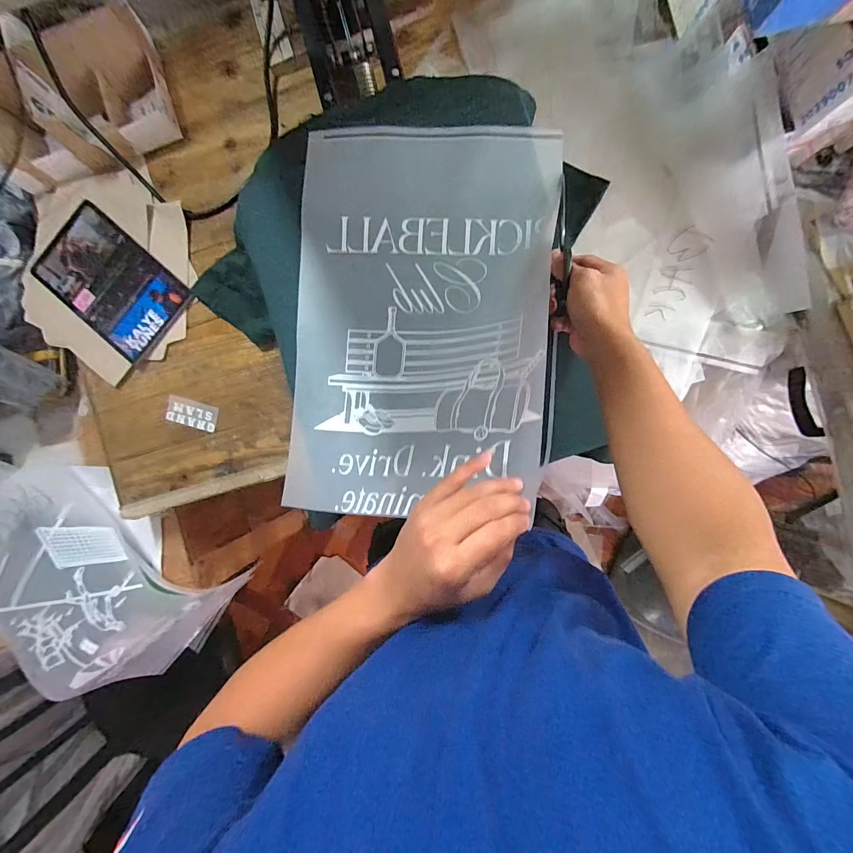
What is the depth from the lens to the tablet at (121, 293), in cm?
62.6
